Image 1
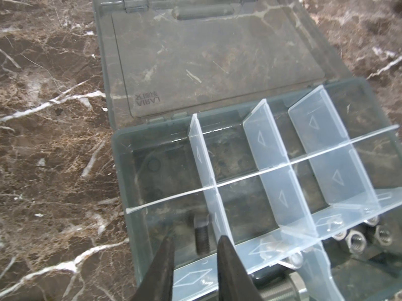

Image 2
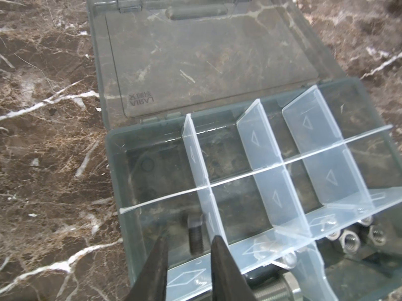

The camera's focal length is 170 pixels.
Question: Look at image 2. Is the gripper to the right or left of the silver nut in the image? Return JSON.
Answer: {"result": "left"}

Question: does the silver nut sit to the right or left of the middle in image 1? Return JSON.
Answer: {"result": "right"}

